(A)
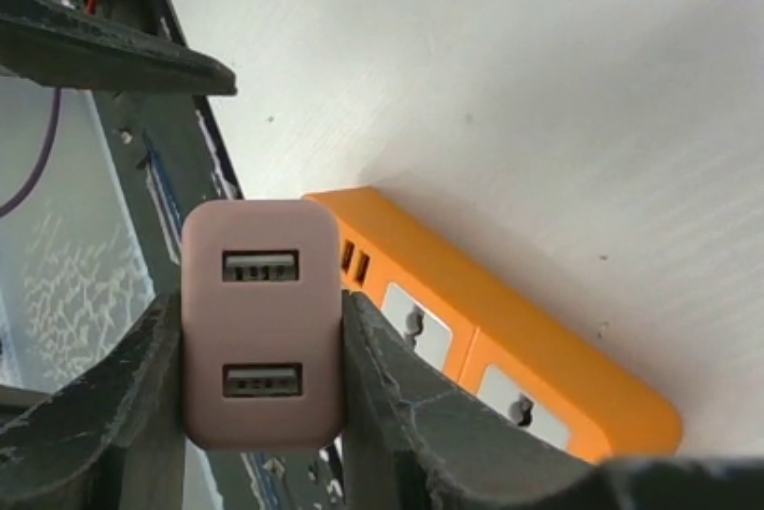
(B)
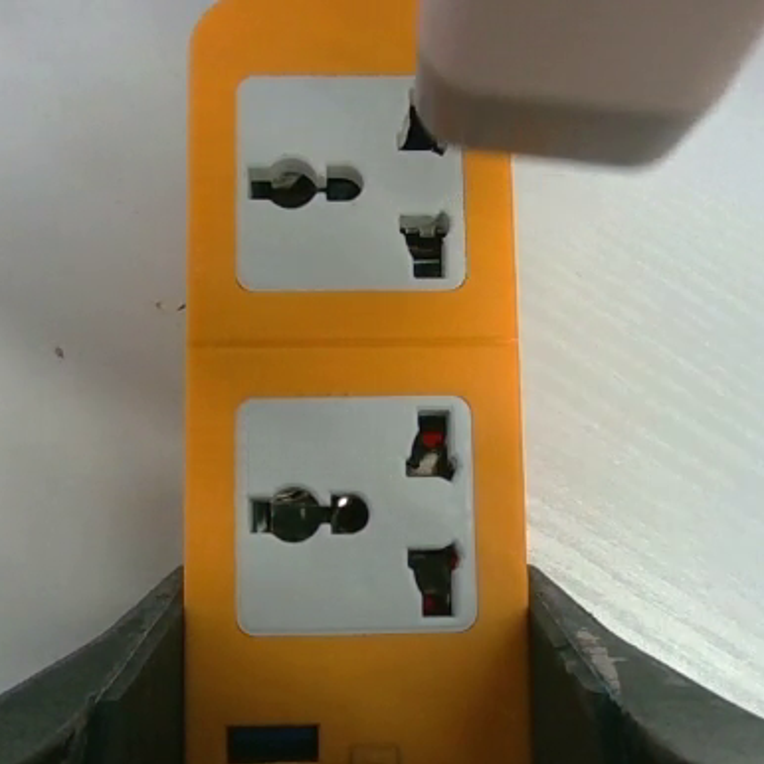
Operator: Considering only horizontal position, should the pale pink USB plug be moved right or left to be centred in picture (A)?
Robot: Right.
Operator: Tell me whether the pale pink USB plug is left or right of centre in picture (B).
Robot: Right.
